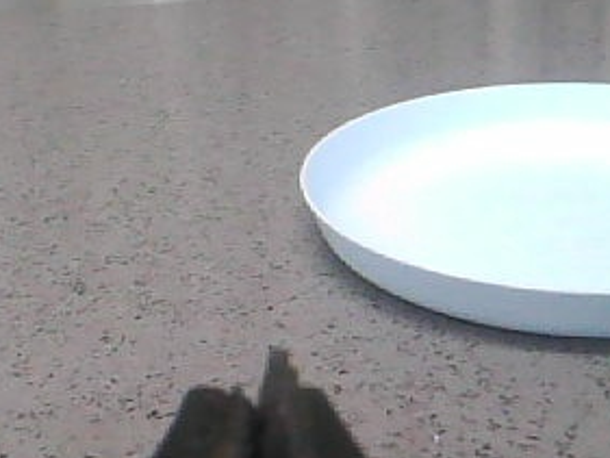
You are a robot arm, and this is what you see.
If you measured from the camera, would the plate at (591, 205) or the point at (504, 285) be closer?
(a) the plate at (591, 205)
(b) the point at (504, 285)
(b) the point at (504, 285)
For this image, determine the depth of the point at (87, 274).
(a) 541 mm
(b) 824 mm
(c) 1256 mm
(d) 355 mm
(d) 355 mm
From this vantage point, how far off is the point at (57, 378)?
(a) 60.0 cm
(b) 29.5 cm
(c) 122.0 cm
(b) 29.5 cm
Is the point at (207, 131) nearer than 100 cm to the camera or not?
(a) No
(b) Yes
(b) Yes
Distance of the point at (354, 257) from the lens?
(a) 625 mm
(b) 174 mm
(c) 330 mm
(c) 330 mm
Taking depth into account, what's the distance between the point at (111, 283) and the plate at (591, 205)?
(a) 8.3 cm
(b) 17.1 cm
(b) 17.1 cm
